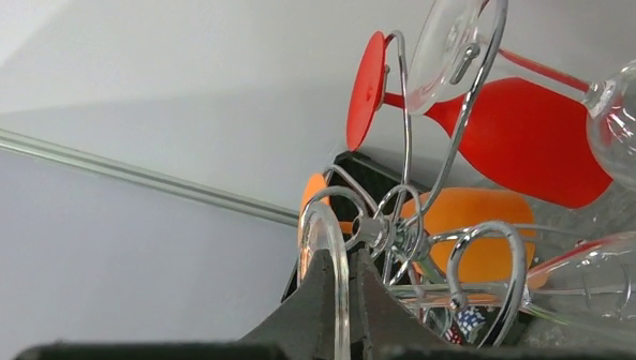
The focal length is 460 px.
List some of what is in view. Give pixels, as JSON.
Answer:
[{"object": "red glass", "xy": [524, 143]}]

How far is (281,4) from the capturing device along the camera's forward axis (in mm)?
537

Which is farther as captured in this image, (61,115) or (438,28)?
(61,115)

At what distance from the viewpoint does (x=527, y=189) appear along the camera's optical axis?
30.5 cm

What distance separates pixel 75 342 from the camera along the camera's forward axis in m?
0.852

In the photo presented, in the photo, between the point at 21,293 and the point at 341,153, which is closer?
the point at 341,153

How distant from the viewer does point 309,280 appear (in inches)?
4.41

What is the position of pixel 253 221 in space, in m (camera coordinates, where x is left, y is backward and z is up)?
(0.141, -1.043, -0.093)

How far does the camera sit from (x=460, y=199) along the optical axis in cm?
35.2

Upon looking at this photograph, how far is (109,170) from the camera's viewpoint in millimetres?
968

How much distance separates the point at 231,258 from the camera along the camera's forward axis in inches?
39.24

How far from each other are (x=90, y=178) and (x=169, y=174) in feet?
0.507

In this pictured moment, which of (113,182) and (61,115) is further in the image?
(113,182)

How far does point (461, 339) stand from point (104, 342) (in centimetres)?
65.3

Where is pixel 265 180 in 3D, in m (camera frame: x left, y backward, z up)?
(0.103, -0.941, -0.002)

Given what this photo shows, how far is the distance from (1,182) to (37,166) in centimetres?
6.5

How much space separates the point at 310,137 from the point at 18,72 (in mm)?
459

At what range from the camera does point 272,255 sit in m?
1.028
